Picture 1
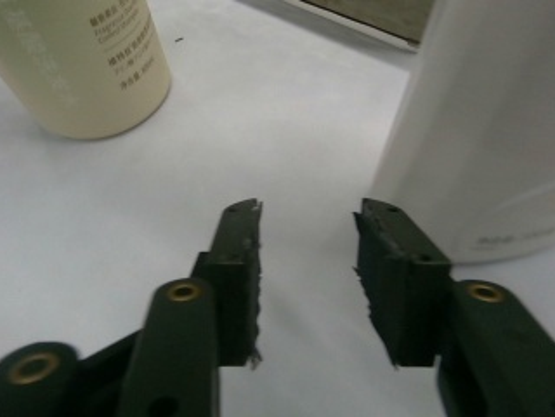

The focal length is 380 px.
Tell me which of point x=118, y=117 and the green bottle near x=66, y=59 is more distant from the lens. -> point x=118, y=117
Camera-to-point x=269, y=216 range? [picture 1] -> 17.1cm
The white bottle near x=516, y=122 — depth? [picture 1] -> 9.6cm
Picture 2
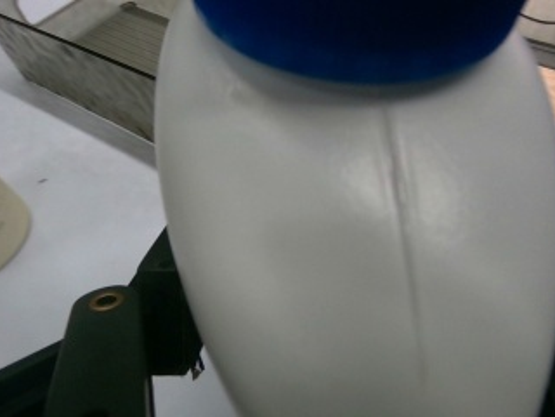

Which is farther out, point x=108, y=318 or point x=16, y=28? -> point x=16, y=28
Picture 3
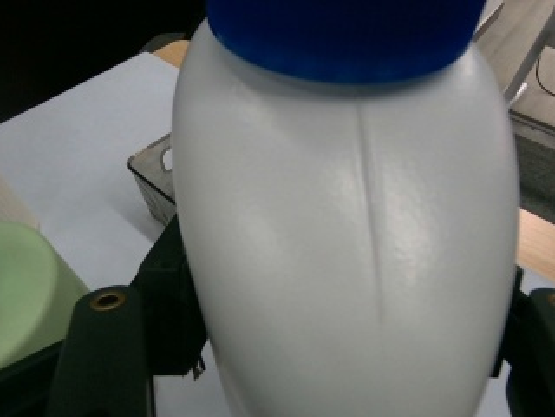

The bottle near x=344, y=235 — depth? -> 6.3cm
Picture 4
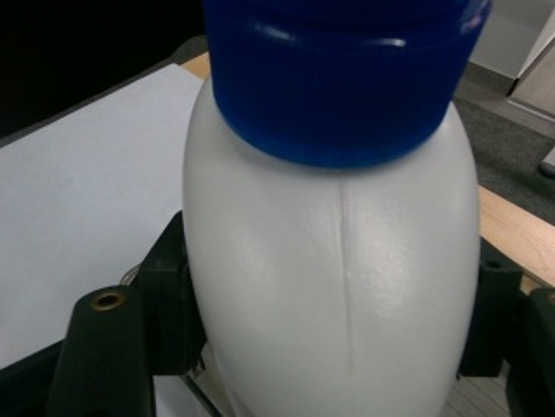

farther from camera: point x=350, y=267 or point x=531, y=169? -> point x=531, y=169
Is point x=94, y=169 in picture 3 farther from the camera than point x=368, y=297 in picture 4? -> yes
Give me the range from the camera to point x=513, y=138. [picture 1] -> 10.0cm
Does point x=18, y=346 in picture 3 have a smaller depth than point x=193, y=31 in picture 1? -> yes
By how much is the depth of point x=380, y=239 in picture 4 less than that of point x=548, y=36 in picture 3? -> 126.2cm
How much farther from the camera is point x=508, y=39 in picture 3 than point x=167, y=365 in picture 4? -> 176.4cm
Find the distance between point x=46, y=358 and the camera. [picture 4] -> 6.6cm
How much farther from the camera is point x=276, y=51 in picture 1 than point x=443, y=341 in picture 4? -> 16.8cm
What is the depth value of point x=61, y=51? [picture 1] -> 15.4cm
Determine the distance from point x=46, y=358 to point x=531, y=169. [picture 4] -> 141.0cm
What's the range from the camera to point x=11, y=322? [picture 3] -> 14.4cm
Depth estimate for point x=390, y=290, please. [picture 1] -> 7.9cm
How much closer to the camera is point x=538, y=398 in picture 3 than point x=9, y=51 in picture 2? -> 26.4cm
